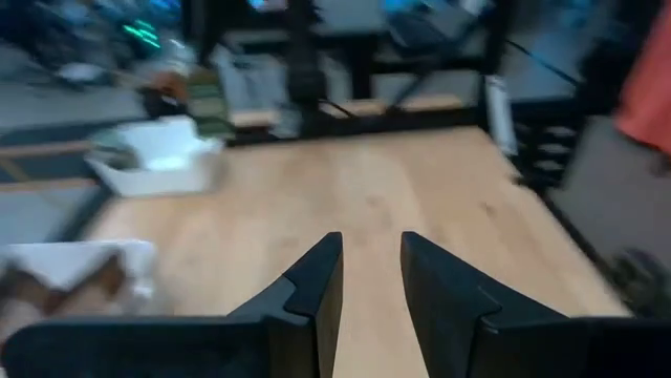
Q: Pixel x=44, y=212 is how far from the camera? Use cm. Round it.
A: 205 centimeters
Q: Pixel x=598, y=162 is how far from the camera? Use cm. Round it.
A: 199 centimeters
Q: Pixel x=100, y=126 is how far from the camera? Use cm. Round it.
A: 299 centimeters
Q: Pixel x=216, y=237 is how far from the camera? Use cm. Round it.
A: 52 centimeters
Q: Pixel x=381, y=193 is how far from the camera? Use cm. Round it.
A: 57 centimeters
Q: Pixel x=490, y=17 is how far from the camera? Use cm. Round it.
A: 61 centimeters
